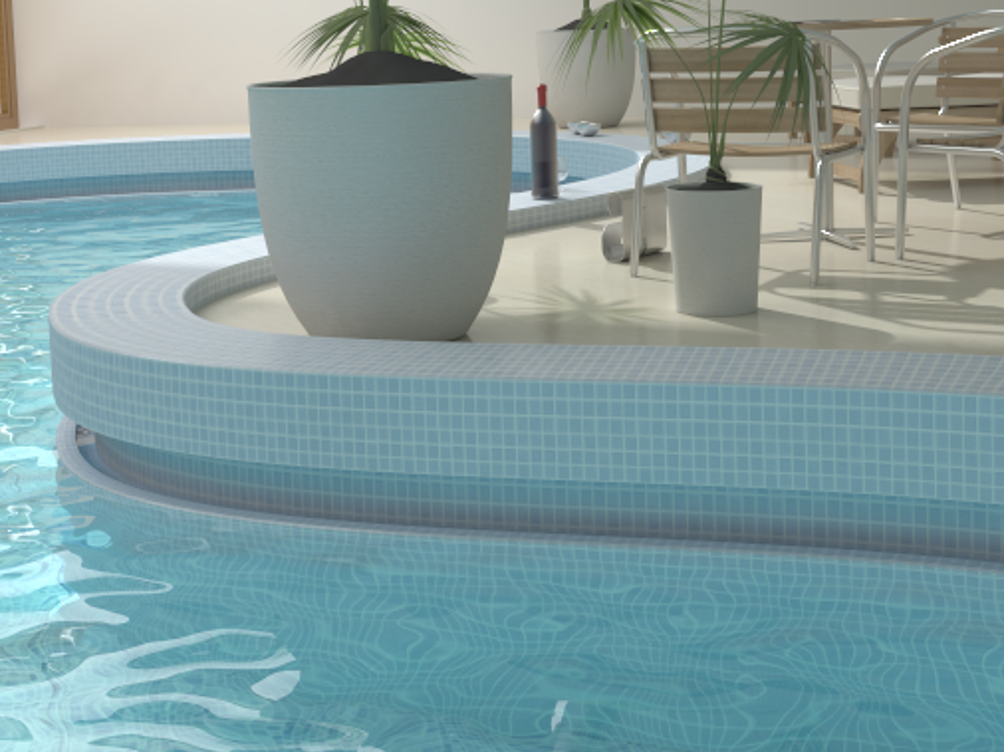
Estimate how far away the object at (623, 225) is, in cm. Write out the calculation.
Endpoints: (624, 191), (624, 262)
True span ≈ 22.7 cm
Apparent span = 262 - 191 = 71 px
Focal length ≈ 1760 px
Distance = focal length × true span / apparent span = 1760 × 22.7 / 71 = 562.7 cm
